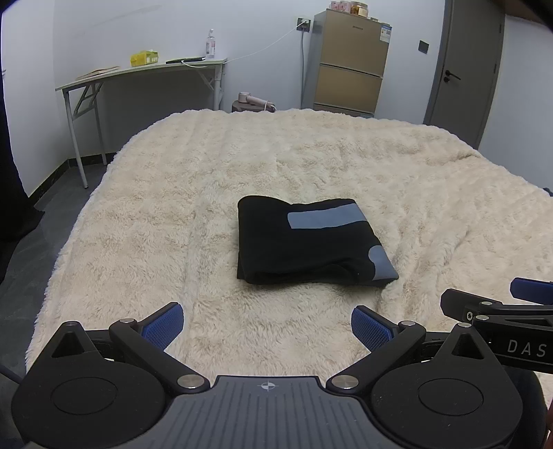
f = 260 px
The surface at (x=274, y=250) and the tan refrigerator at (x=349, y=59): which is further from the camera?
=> The tan refrigerator at (x=349, y=59).
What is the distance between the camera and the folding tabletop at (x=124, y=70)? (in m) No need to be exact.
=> Roughly 0.99 meters.
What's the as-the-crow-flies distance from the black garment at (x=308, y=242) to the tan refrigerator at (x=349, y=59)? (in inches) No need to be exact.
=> Roughly 51 inches.
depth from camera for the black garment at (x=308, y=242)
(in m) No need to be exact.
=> Roughly 0.40 meters.
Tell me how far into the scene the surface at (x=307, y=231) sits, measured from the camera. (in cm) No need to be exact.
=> Roughly 41 centimeters.
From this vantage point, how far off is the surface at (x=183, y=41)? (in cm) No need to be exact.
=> Roughly 124 centimeters.
